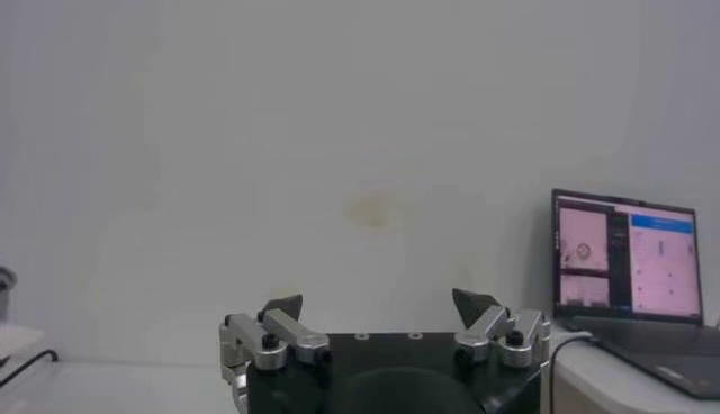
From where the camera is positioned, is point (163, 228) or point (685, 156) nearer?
point (163, 228)

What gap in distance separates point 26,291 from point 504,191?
0.886 meters

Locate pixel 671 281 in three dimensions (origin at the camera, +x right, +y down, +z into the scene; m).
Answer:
(0.626, 0.138, 0.744)

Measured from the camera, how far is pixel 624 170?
79.2 cm

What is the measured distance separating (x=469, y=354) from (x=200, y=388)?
0.586m

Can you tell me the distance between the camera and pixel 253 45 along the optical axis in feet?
2.186

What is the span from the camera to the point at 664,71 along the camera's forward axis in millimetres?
799

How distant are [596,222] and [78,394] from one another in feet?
3.083

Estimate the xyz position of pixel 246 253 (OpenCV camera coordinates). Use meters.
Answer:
(-0.212, 0.073, 0.677)

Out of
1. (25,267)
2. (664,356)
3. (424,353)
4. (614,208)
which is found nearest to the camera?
(424,353)

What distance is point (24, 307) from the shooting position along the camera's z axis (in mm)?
625

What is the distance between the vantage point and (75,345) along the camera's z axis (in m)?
0.633

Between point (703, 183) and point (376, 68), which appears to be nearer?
point (376, 68)

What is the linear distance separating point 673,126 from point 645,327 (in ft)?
1.502

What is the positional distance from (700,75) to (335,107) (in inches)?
32.01

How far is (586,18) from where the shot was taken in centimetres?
76.6

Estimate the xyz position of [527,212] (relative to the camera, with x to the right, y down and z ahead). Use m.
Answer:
(0.337, -0.004, 0.760)

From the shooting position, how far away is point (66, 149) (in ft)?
2.060

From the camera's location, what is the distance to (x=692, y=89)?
0.811 metres

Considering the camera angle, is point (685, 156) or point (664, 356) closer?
point (664, 356)

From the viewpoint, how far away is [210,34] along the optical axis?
655 millimetres

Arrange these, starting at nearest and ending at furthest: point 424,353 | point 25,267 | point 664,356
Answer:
point 424,353, point 664,356, point 25,267

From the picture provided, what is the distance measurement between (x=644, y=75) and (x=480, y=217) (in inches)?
18.98
